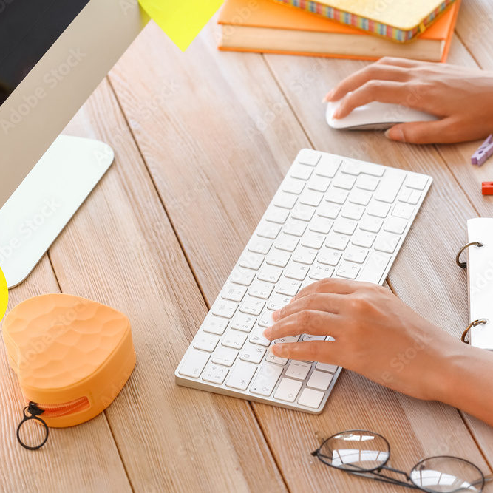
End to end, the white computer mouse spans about 4 inches.
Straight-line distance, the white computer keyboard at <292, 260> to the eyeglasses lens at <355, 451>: 8 inches.
